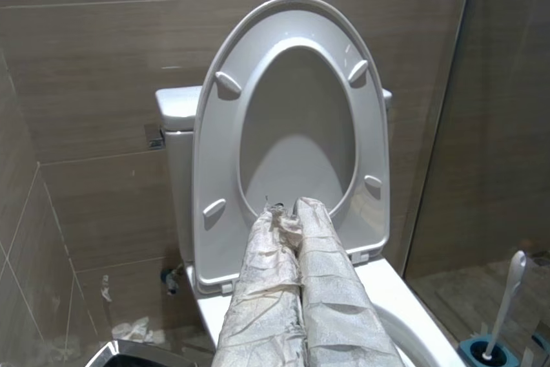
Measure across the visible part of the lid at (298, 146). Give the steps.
True size ≈ 34.4 cm
Edges: (194, 146), (387, 146)
Apparent size = 387 - 194 = 193 px
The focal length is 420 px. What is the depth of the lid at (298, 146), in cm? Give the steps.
Distance from the camera = focal length · true size / apparent size = 420 · 34.4 / 193 = 74.9 cm
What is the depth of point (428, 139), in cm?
111.3
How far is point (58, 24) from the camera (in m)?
0.792
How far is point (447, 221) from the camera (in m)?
1.264
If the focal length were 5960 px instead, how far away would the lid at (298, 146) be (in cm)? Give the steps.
Distance from the camera = focal length · true size / apparent size = 5960 · 34.4 / 193 = 1062.3 cm
